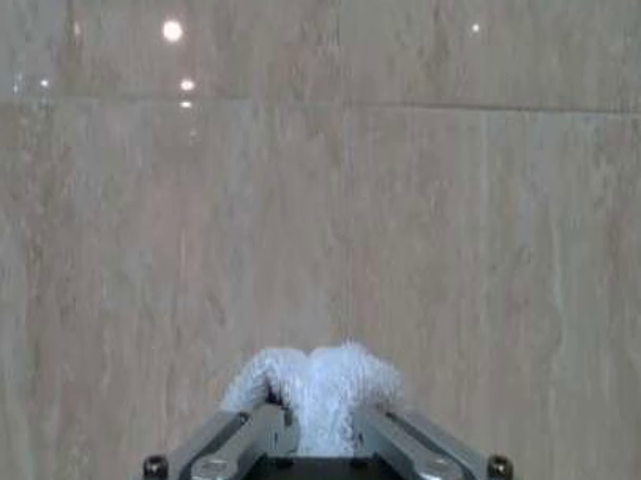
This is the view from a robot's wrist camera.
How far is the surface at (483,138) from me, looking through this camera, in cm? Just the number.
31.6

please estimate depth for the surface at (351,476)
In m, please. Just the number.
0.147

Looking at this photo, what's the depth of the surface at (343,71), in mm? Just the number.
300

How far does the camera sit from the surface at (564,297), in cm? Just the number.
32.4

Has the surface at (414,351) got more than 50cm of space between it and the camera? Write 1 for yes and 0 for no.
0

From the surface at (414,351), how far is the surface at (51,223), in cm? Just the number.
21.0

